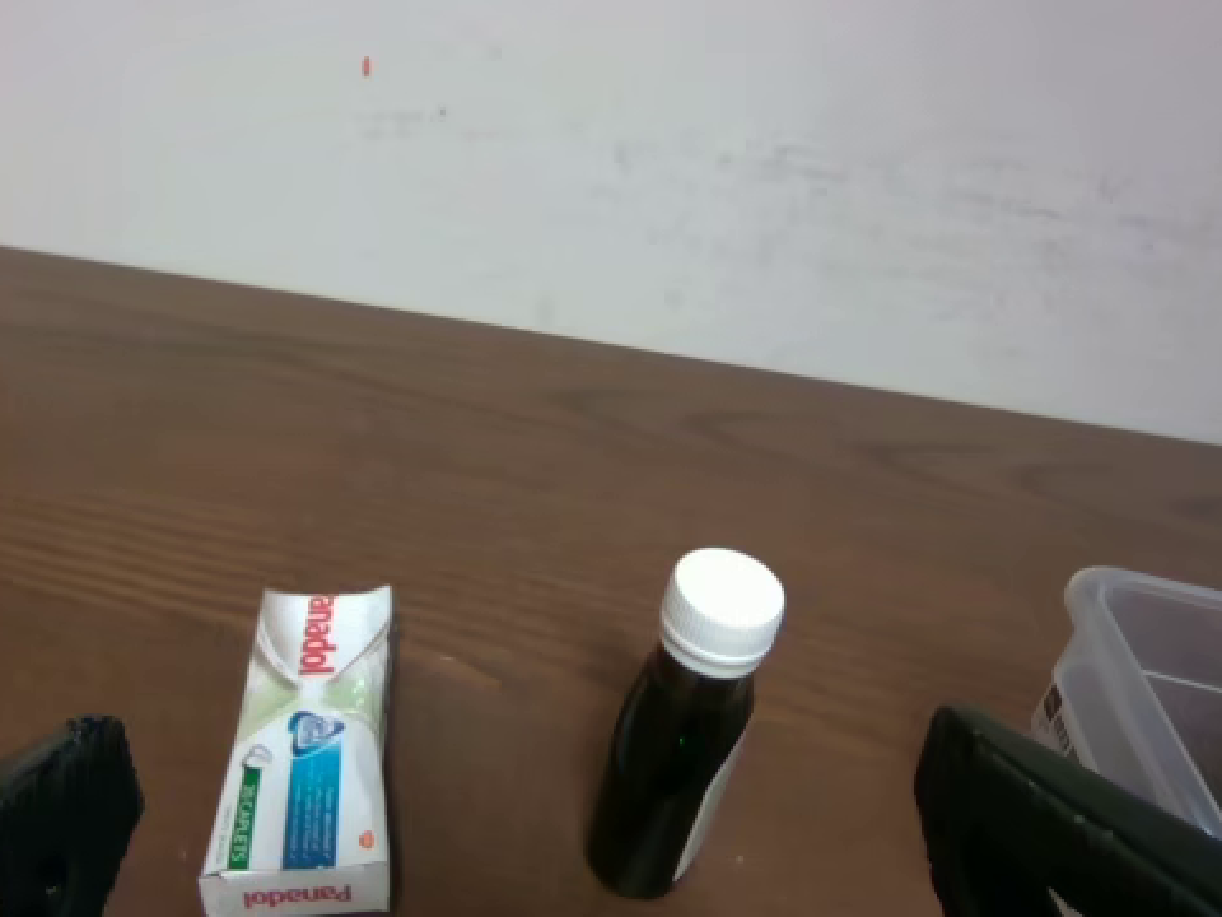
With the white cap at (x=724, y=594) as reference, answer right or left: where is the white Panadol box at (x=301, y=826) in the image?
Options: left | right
left
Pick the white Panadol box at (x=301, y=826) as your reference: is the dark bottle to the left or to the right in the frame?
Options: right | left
right
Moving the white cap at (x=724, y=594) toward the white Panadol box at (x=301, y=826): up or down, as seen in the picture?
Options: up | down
down
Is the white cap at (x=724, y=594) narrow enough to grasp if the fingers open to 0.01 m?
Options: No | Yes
No
